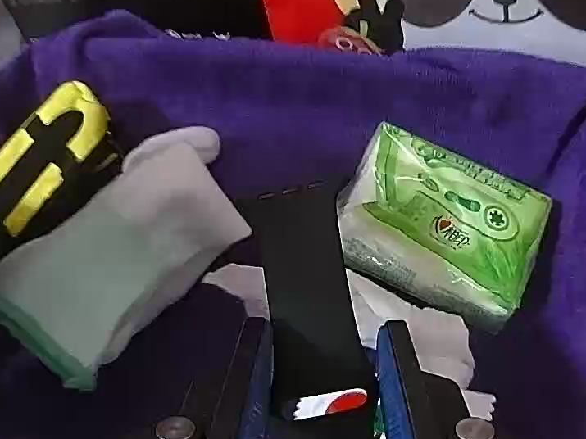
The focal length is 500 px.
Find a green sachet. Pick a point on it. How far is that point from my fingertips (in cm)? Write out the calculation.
Where the fingertips would meet: at (328, 342), depth ~ 12.9 cm
Green sachet: at (430, 223), depth ~ 17.1 cm
Ahead = object depth - fingertip depth = 17.1 - 12.9 = 4.2 cm
Right of the fingertips ~ 3.6 cm
Down from the fingertips ~ -3.0 cm
Straight-line distance = sqrt(ahead**2 + right**2 + down**2) = sqrt(4.2**2 + 3.6**2 + (-3.0)**2) = 6.3 cm
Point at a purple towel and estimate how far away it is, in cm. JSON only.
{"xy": [294, 116], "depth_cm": 23.6}
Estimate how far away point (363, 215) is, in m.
0.179
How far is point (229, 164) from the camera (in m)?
0.232
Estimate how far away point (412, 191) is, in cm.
17.7
